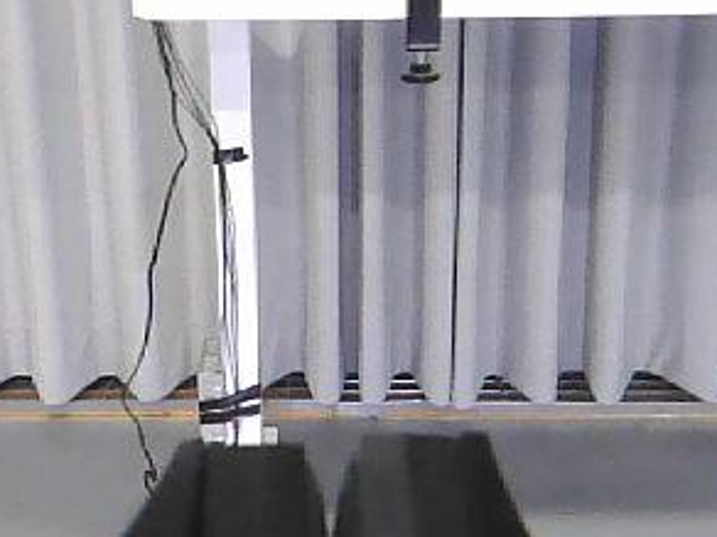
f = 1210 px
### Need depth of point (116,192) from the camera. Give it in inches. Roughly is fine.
75 in

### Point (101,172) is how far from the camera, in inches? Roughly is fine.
75 in

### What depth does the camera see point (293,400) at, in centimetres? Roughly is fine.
205 cm

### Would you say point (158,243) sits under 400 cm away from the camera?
yes

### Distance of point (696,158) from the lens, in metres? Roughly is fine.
1.88 m

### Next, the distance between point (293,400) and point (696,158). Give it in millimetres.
762 mm

